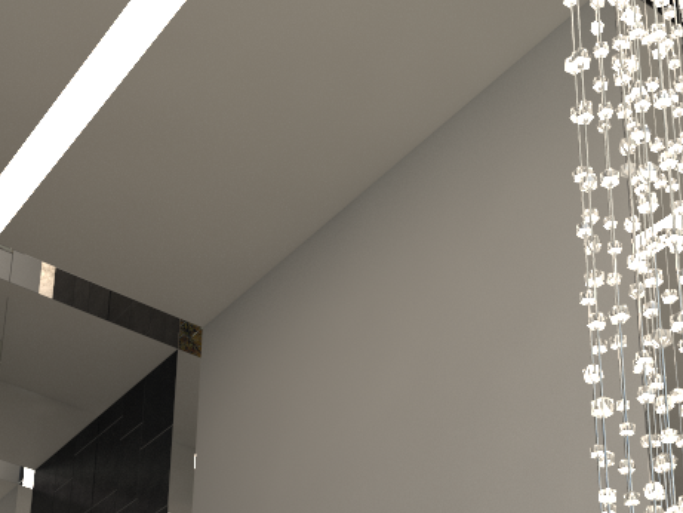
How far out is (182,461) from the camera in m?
7.75

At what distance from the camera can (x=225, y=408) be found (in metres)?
7.55

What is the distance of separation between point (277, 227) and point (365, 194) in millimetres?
554

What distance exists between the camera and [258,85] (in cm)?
658

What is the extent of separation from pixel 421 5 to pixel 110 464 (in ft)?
12.6

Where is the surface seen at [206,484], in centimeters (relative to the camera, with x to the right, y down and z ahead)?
(-77, 127, 740)

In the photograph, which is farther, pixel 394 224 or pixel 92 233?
pixel 92 233

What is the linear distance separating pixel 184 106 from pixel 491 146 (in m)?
1.49

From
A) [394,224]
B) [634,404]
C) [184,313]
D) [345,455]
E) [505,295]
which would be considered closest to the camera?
[634,404]

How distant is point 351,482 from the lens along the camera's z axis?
20.4ft

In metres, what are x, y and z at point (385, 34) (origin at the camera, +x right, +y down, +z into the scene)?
(0.18, -0.94, 6.36)

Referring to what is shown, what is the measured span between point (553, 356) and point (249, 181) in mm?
2286

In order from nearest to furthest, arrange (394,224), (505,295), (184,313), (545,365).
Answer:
(545,365) < (505,295) < (394,224) < (184,313)

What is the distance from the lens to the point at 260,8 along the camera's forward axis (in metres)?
6.22

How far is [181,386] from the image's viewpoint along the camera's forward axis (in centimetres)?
813

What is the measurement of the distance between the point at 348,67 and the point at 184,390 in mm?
2466

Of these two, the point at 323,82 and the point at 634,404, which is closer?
the point at 634,404

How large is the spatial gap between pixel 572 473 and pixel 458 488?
0.66 meters

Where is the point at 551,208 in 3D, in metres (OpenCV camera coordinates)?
(0.88, -0.18, 5.85)

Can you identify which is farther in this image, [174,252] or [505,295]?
[174,252]

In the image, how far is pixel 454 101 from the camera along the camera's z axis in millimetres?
6690

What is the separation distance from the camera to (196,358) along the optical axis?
26.6 ft

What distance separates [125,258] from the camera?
25.0 ft
